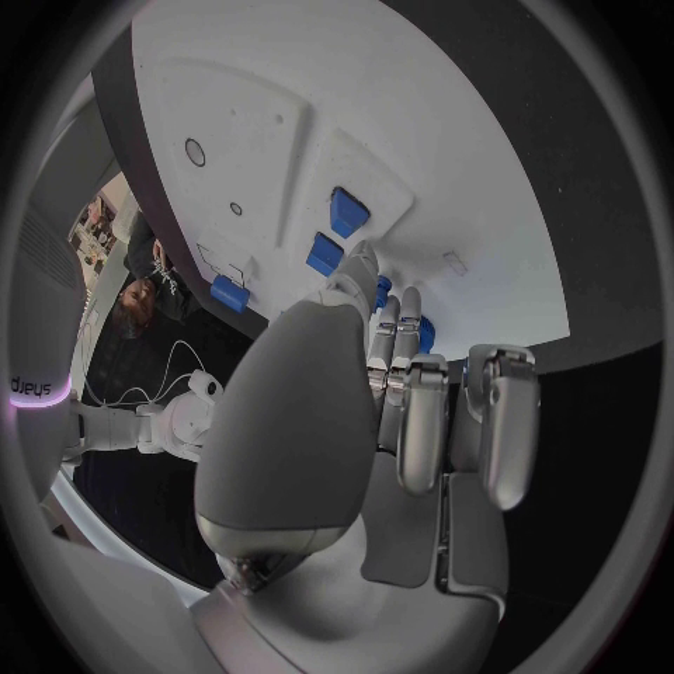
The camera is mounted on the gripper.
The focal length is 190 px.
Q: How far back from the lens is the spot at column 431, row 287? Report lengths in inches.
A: 5.4 inches
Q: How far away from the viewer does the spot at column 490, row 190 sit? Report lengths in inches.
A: 2.5 inches
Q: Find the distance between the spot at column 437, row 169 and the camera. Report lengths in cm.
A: 7.1 centimetres
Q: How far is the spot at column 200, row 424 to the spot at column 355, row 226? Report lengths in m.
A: 0.331 metres
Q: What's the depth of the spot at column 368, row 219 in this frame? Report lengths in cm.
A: 10.4 centimetres
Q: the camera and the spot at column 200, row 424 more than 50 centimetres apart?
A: no
